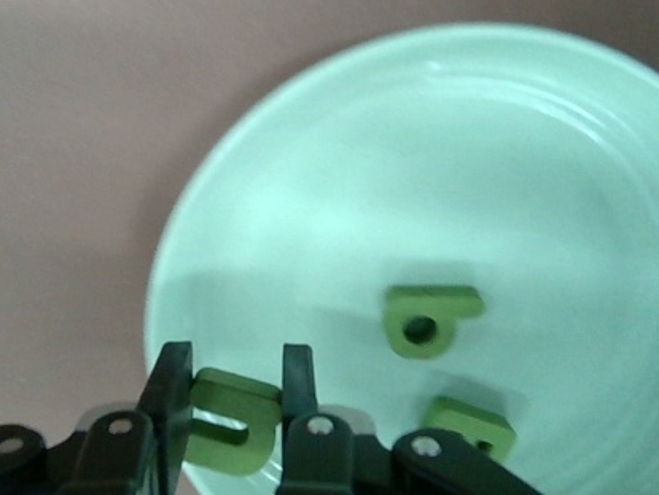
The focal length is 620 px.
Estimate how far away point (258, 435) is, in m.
0.143
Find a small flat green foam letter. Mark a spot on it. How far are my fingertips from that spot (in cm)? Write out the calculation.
Where the fingertips would meet: at (235, 402), depth ≈ 16.4 cm
Small flat green foam letter: at (233, 443), depth ≈ 14.4 cm
Forward = object depth - fingertip depth = 14.4 - 16.4 = -2.0 cm
Right of the fingertips ≈ 0.1 cm
Down from the fingertips ≈ 0.2 cm
Distance = sqrt(forward^2 + right^2 + down^2) = sqrt((-2.0)^2 + 0.1^2 + 0.2^2) = 2.0 cm
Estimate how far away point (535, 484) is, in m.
0.226
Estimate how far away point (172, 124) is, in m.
0.207
